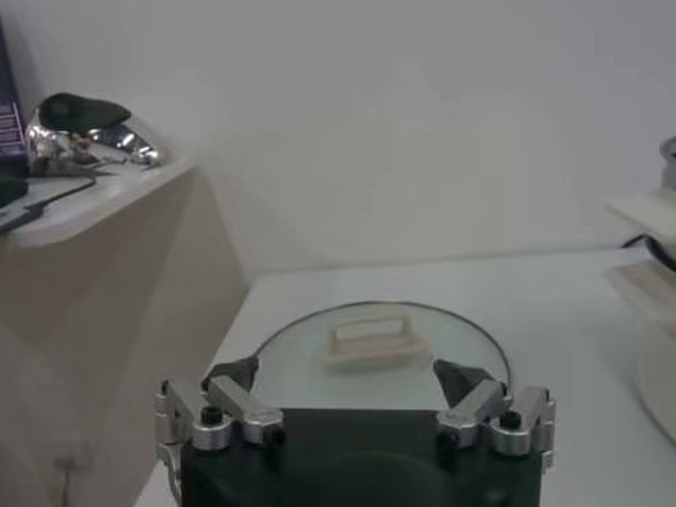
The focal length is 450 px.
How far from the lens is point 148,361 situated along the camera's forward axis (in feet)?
2.796

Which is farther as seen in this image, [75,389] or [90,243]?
[75,389]

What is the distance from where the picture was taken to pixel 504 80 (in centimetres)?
62.6

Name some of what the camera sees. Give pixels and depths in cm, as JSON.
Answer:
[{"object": "lid", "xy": [371, 352], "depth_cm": 46.4}]

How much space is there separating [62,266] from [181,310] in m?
0.222

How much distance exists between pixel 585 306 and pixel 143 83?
680 mm

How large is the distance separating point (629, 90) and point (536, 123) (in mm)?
125

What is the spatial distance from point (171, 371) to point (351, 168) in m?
0.516

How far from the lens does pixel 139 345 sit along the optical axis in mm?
840

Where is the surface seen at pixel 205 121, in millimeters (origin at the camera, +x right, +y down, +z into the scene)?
(-199, -197, 678)

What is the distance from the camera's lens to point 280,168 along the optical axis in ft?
2.283

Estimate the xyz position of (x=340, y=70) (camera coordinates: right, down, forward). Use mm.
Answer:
(4, -256, 638)

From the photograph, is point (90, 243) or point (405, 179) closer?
point (405, 179)

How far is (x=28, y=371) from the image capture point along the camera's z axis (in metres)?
0.887

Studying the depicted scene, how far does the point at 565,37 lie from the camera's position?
0.601 m

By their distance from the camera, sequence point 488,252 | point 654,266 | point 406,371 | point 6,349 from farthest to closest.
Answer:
point 6,349, point 488,252, point 406,371, point 654,266

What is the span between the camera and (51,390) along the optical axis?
0.900 meters

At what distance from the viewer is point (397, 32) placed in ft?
2.016
